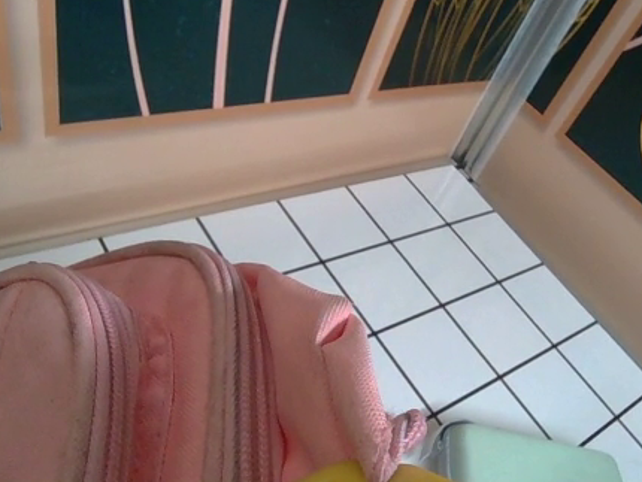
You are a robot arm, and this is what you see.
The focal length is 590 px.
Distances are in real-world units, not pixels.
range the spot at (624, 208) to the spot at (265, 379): 73.0 centimeters
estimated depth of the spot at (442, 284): 67.2 centimeters
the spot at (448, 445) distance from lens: 48.2 centimeters
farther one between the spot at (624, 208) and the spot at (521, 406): the spot at (624, 208)
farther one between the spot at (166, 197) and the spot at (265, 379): the spot at (166, 197)
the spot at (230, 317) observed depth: 13.9 centimeters
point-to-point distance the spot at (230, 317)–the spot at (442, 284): 55.7 centimeters
